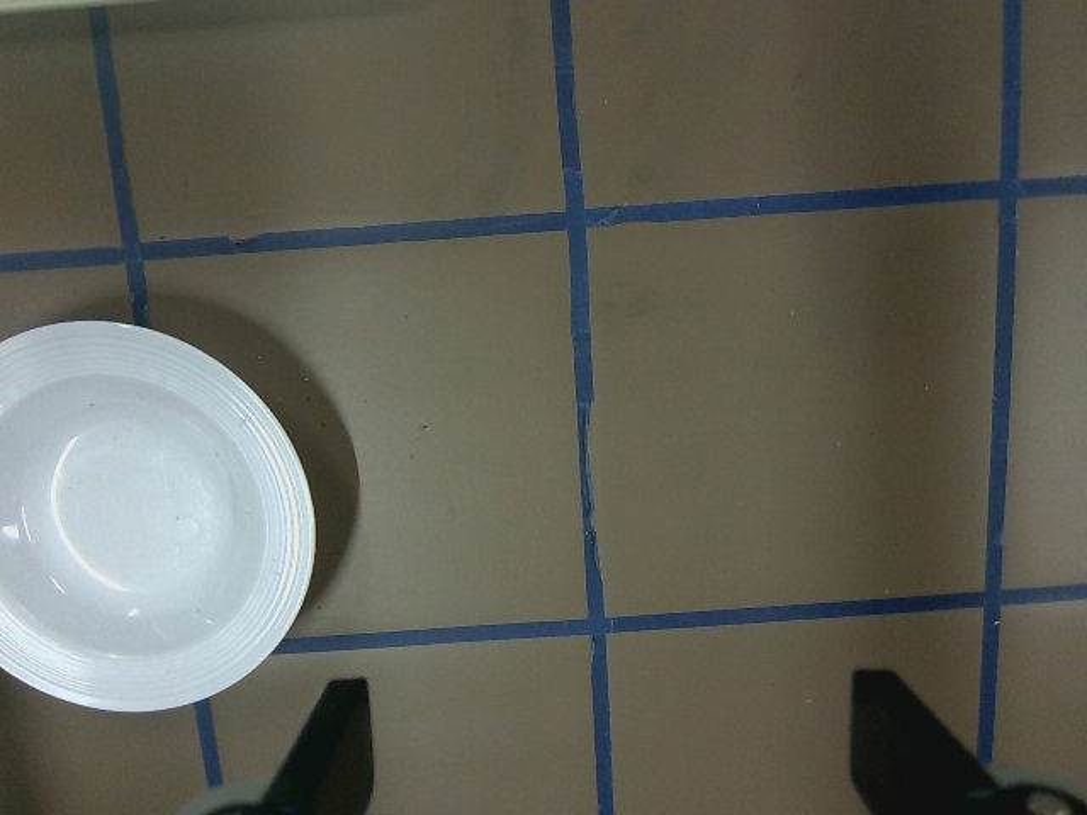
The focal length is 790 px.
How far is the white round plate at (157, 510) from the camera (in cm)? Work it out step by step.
Real size ≈ 21.5 cm
Opposite edges: (157, 333), (157, 708)
Size in the image = 708 - 333 = 375 px
Distance from the camera = focal length * real size / size in the image = 790 * 21.5 / 375 = 45.3 cm
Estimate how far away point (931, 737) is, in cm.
11.9
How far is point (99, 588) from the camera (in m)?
0.461
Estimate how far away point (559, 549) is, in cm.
46.8
